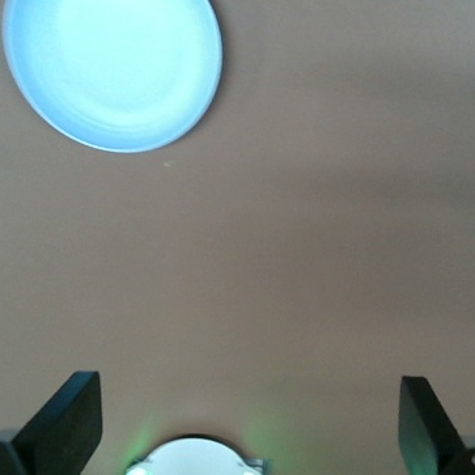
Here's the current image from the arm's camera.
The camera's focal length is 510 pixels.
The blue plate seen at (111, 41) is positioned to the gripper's left.
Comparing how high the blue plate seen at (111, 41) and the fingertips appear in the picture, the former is higher.
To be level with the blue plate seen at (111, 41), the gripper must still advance 34.5 cm.
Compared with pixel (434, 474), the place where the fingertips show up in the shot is higher.
